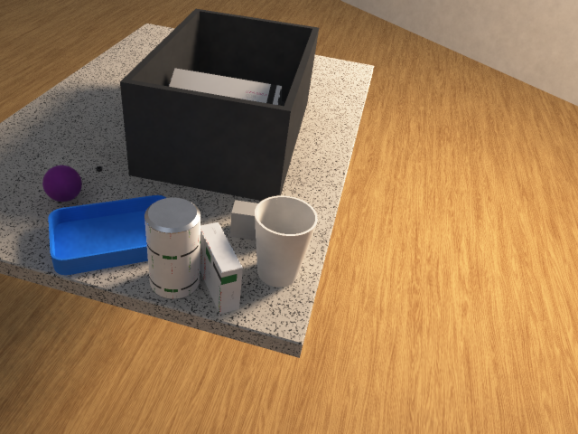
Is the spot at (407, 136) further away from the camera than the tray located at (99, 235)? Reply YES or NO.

YES.

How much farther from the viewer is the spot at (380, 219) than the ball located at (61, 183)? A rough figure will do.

Approximately 150 centimeters.

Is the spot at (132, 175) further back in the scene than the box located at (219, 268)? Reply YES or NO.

YES.

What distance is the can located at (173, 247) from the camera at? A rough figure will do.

Approximately 58 centimeters.

